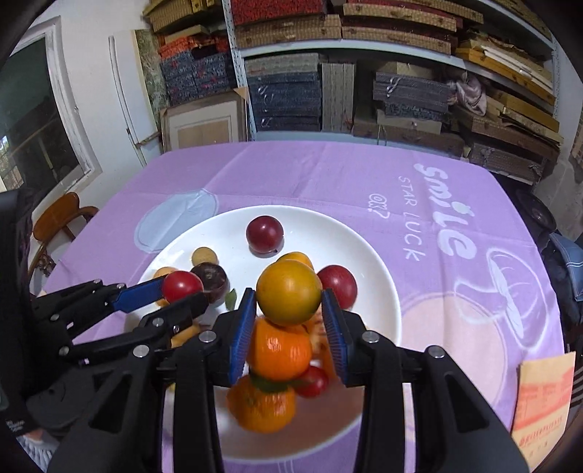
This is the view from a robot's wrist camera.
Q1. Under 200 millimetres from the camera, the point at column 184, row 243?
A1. no

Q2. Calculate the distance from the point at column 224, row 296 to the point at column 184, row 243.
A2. 84 millimetres

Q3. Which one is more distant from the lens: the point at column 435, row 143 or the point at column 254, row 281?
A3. the point at column 435, row 143

